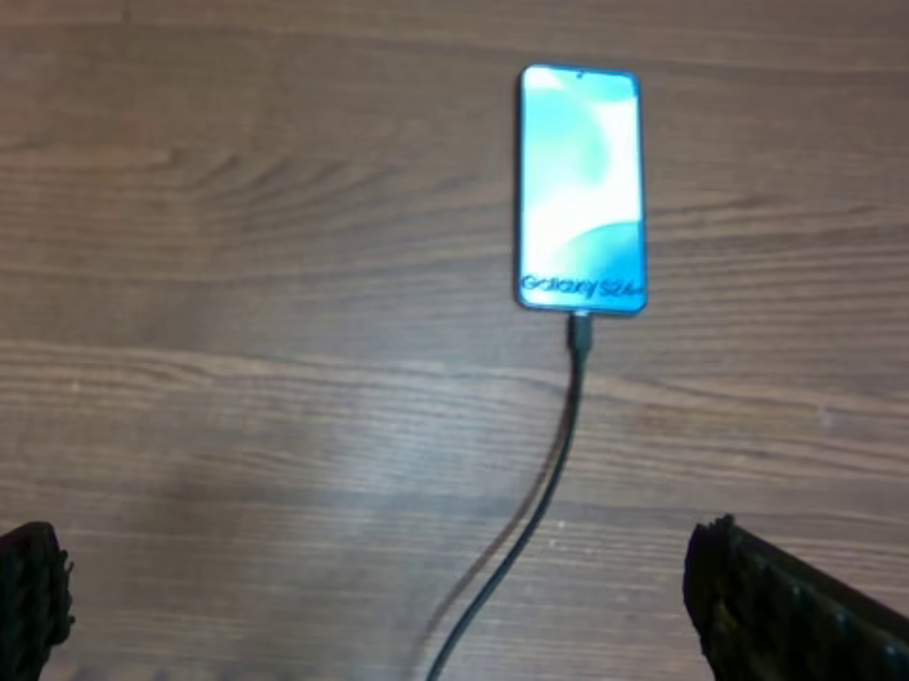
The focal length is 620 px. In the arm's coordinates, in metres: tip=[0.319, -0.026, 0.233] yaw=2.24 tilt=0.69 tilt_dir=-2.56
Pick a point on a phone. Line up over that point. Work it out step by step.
Phone: pixel (584, 273)
Spot straight below the gripper: (330, 509)
Gap right in the picture: about 0.144 m
Gap up in the picture: about 0.134 m
Picture right, in the arm's axes = (cos(yaw), sin(yaw)) = (cos(2.24), sin(2.24)) = (-0.620, 0.784)
Picture up, in the arm's axes = (-sin(yaw), cos(yaw)) = (-0.784, -0.620)
Move = gap right * picture right + gap up * picture up = 0.144 * (-0.620, 0.784) + 0.134 * (-0.784, -0.620) = (-0.194, 0.030) m
Goal = tip + move = (0.319, -0.026) + (-0.194, 0.030) = (0.125, 0.004) m
Length of the move = sqrt((-0.194)^2 + 0.030^2) = 0.196 m
Lined up already (within 0.02 m)? 0.196 >= 0.02, so no
